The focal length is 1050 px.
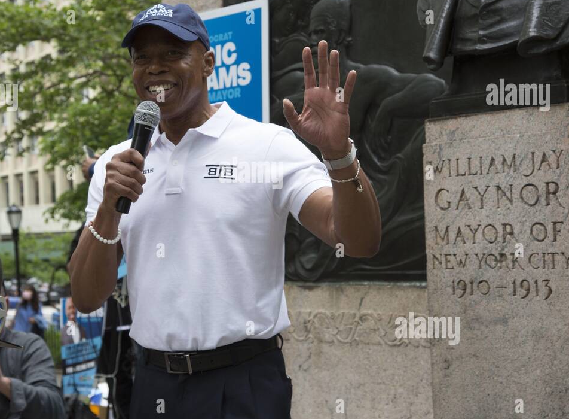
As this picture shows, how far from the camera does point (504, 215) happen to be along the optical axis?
18.5ft

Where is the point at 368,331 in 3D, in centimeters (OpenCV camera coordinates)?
(63, 92, 794)

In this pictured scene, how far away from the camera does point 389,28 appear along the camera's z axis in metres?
7.89

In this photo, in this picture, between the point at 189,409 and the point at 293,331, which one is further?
the point at 293,331

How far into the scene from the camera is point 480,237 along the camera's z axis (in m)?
5.77

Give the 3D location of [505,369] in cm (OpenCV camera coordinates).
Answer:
(118, 85, 564)

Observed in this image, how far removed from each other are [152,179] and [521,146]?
8.25 feet

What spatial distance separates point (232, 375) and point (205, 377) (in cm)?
10

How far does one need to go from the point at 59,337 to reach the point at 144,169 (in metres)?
18.4

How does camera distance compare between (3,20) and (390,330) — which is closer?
(390,330)

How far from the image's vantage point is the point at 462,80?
20.0ft

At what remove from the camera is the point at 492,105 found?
5.81 meters

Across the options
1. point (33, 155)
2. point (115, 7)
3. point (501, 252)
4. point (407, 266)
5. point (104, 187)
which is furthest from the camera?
point (33, 155)

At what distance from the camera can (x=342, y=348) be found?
8129 millimetres

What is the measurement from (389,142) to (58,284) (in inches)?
1781

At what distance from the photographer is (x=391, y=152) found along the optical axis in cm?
789

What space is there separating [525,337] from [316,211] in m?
2.40

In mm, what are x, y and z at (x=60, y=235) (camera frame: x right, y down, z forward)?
(-13294, 1542, 61872)

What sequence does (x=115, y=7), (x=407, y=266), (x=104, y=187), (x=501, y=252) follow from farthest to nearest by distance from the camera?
(x=115, y=7)
(x=407, y=266)
(x=501, y=252)
(x=104, y=187)

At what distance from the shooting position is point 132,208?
379 centimetres

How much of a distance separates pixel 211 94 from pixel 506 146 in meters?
3.83

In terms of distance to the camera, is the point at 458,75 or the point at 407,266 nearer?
the point at 458,75

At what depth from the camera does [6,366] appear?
20.5 feet
